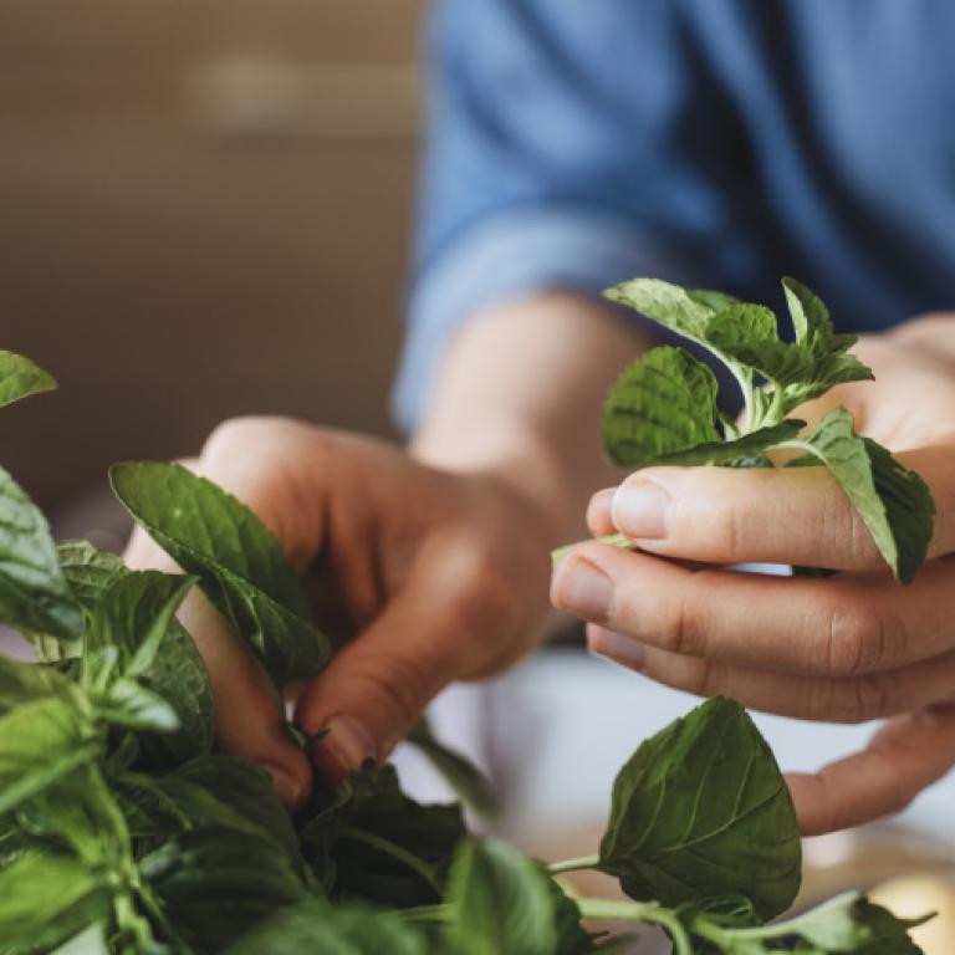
please estimate depth for the mint sprig @ x=771, y=394
[cm] A rough figure will do. Format: JSON

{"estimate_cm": 35}

